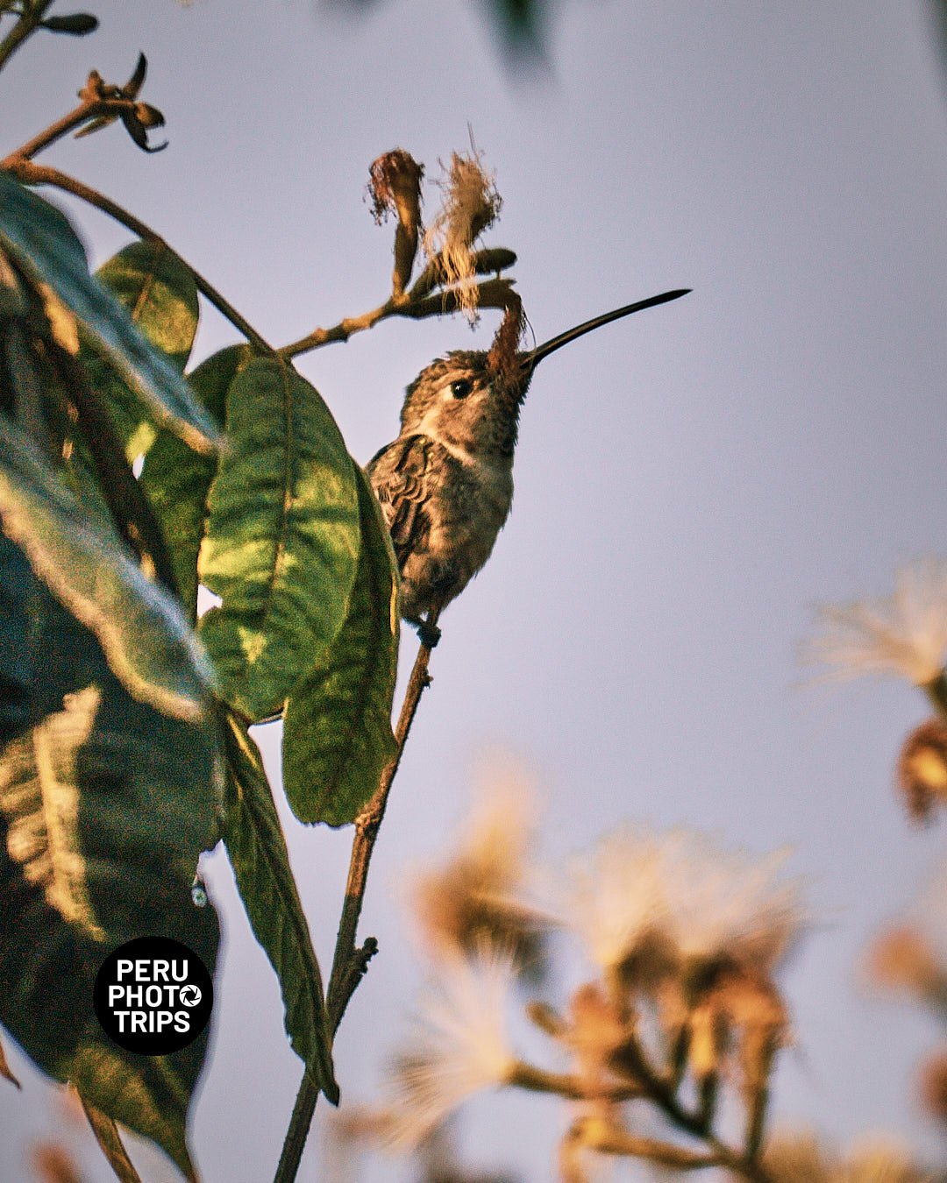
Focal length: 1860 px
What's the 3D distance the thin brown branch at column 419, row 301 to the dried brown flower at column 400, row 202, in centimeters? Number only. 2.3
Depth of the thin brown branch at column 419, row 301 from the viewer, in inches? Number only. 12.7
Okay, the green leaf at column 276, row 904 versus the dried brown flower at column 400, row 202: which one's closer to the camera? green leaf
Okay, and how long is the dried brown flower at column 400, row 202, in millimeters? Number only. 26
